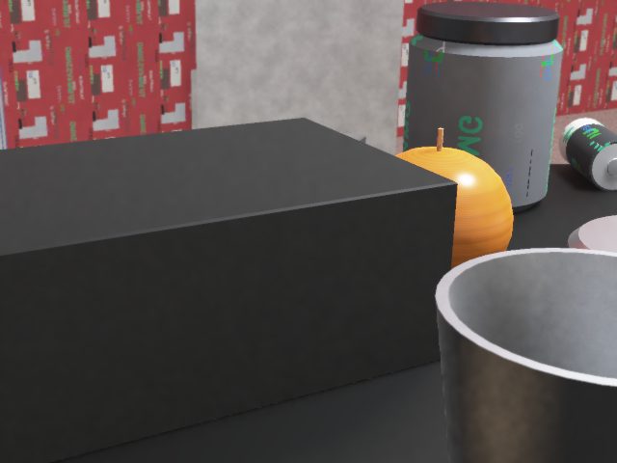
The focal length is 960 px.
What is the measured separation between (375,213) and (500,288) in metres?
0.087

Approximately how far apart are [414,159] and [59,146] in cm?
15.1

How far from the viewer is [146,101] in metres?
3.584

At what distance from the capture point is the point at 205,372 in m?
0.323

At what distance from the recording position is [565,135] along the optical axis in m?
0.638

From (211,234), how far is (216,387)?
5.6 centimetres

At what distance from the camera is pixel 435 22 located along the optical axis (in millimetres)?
527

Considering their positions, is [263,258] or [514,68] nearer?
[263,258]

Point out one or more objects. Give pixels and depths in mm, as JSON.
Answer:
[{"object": "jar", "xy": [487, 88], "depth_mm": 519}]

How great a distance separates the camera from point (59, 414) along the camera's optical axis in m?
0.301

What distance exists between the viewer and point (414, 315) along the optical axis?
363 millimetres

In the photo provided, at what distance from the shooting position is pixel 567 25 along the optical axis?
457.4 centimetres

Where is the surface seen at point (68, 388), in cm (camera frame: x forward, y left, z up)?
(29.9, 7.5, -4.9)

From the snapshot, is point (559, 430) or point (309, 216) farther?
point (309, 216)

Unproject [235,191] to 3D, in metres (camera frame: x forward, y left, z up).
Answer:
(0.336, 0.026, 0.014)

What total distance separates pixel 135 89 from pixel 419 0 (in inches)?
52.10

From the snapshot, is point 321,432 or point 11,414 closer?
point 11,414

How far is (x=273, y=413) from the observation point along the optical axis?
33.7cm
